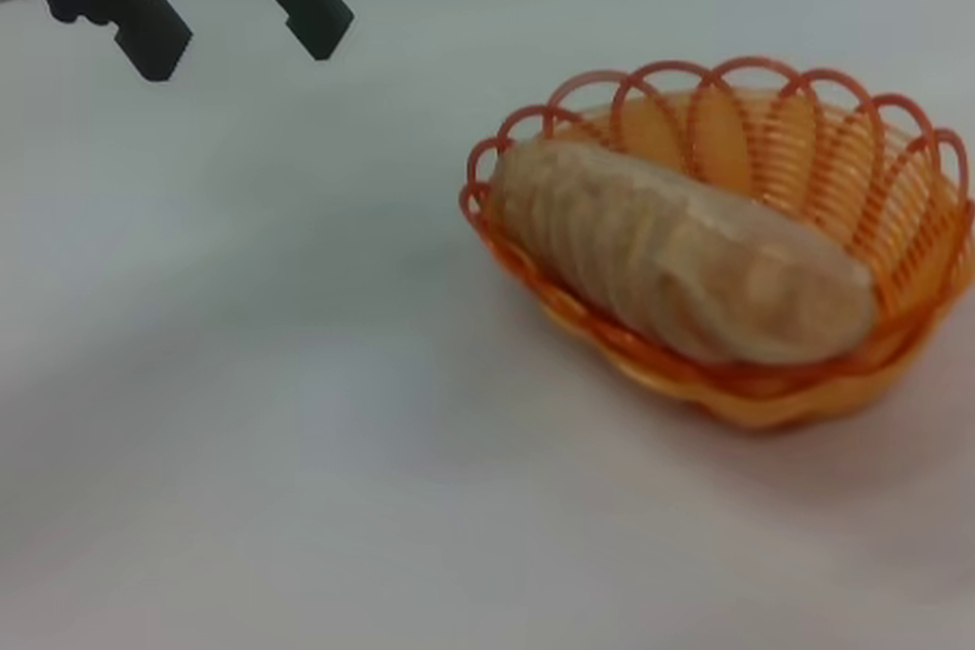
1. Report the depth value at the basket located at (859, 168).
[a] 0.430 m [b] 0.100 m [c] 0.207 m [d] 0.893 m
a
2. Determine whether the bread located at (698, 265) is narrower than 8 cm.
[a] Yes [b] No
a
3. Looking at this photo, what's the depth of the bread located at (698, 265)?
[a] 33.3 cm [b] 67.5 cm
a
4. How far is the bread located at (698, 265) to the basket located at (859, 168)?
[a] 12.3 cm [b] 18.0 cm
a
